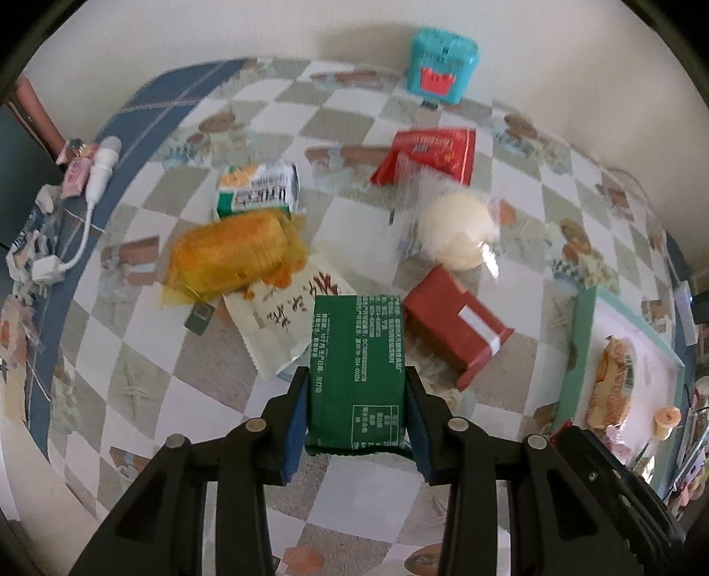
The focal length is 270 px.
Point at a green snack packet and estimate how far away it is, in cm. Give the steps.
Position in the image: (358, 332)
Opposite edges: (310, 374), (404, 374)
Size in the image = 404 - 310 = 94 px
True size: about 3.9 cm
Distance = focal length * true size / size in the image = 270 * 3.9 / 94 = 11.2 cm
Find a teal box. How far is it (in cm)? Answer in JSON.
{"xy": [432, 83], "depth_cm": 23.9}
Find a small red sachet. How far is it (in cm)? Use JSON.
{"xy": [446, 150], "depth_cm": 17.5}
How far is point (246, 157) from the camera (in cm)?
22.6
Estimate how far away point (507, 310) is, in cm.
19.4
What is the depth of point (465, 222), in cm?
16.9
